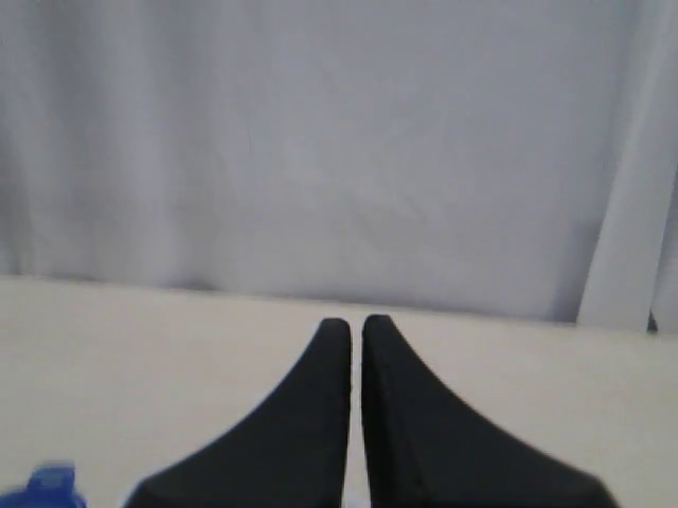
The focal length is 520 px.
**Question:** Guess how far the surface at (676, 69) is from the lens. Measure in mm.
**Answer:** about 599 millimetres

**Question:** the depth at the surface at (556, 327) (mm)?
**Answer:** about 735 millimetres

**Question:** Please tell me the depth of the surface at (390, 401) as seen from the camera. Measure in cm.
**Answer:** about 7.9 centimetres

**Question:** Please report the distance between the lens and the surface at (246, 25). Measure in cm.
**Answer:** about 66.0 centimetres

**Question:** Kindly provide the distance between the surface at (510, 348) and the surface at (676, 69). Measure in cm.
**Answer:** about 37.9 centimetres

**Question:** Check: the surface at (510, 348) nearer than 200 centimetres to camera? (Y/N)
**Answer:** Y

